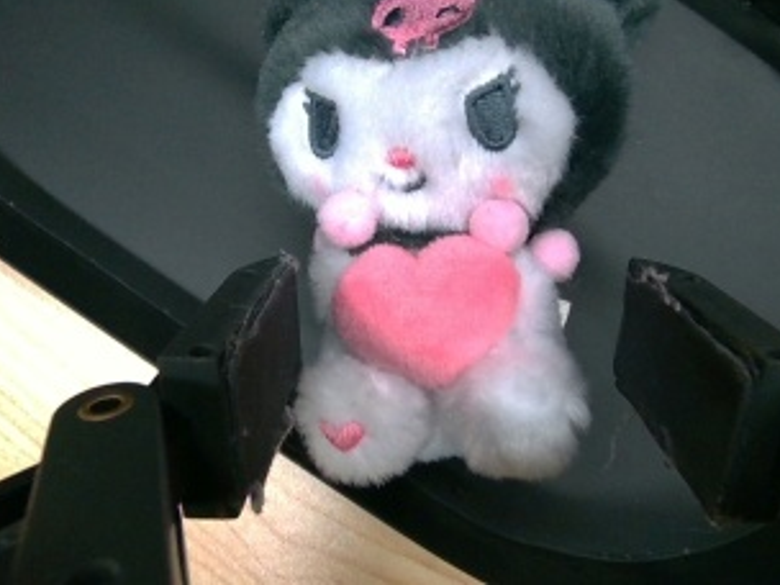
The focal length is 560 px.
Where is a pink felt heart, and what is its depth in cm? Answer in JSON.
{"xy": [427, 304], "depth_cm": 9.2}
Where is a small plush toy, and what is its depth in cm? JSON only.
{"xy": [445, 78], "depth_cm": 9.4}
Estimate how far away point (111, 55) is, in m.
0.148
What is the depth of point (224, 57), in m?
0.147
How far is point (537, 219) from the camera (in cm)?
10.1
